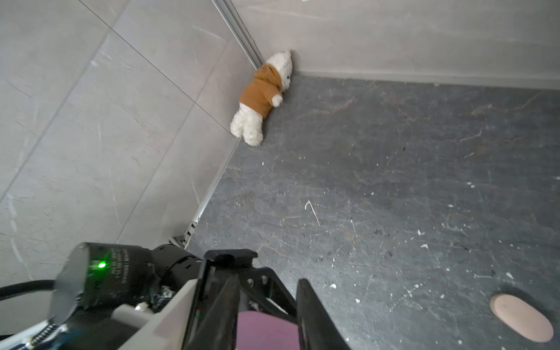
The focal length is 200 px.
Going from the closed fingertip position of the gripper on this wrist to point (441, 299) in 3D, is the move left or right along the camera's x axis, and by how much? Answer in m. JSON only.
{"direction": "right", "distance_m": 0.309}

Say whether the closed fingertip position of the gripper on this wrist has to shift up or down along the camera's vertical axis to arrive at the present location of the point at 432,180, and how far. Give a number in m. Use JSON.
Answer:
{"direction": "up", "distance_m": 0.040}

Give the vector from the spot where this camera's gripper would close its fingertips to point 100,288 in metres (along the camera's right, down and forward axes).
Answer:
(-0.131, 0.030, 0.055)

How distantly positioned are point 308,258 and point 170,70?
2.027 feet

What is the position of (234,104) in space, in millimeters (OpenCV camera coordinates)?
(-139, -259, 770)

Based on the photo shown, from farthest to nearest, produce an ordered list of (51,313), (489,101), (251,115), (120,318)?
(251,115)
(489,101)
(51,313)
(120,318)

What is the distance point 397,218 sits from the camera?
42.1 cm

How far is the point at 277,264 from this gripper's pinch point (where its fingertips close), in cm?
45.0

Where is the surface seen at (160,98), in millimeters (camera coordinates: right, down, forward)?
(-320, -212, 574)

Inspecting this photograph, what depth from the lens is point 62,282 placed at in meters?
0.17

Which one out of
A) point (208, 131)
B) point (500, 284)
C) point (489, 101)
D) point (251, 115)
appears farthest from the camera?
point (208, 131)

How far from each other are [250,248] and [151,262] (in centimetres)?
38.7

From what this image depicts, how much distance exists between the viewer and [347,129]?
0.54m

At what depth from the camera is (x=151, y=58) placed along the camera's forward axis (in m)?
0.53

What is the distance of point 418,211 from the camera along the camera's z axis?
40.8 centimetres

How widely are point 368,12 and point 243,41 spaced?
420 millimetres

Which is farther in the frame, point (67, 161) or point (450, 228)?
point (67, 161)

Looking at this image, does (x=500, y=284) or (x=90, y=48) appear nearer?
(x=500, y=284)

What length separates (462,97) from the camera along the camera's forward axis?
437mm

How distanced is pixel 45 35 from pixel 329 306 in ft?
2.56

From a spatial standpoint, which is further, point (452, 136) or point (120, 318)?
point (452, 136)

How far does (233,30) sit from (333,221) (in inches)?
26.14

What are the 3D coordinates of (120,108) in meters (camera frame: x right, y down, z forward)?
(-0.390, -0.163, 0.510)

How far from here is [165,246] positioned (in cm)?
24.2

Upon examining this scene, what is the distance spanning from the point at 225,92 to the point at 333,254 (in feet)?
2.03

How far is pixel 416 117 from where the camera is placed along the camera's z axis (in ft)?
1.54

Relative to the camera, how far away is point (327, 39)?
553 millimetres
